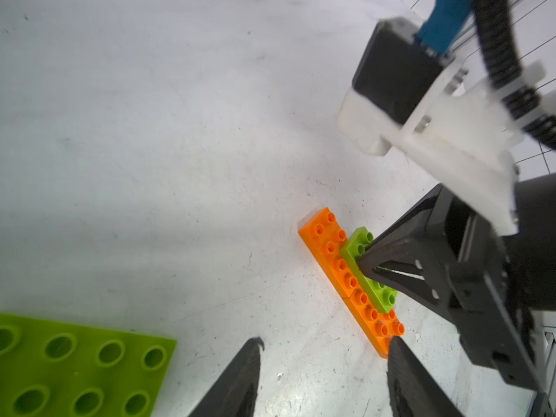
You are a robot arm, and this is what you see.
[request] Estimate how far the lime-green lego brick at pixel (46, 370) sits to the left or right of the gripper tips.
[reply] It's 9.7 cm to the left.
